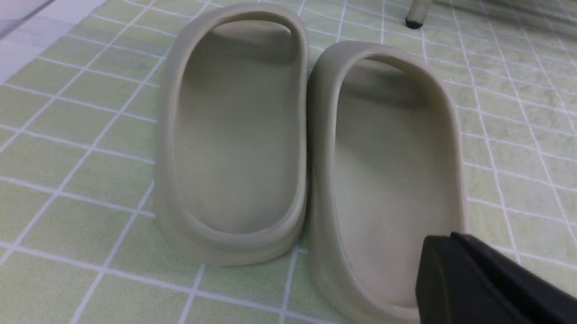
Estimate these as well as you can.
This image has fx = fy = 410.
The spot at pixel column 139, row 127 — depth, in cm? Answer in JSON.
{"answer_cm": 28.6}
Could you figure out which of the spot at pixel column 503, row 36 and the spot at pixel column 524, row 267 is farther away? Answer in JSON.
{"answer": "spot at pixel column 503, row 36"}
Is it the spot at pixel column 124, row 151 or the spot at pixel column 169, row 224 that's farther from the camera? Answer in JSON.
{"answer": "spot at pixel column 124, row 151"}
does the spot at pixel column 522, row 181 sit further than 60cm away from the lens
Answer in JSON.
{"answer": false}
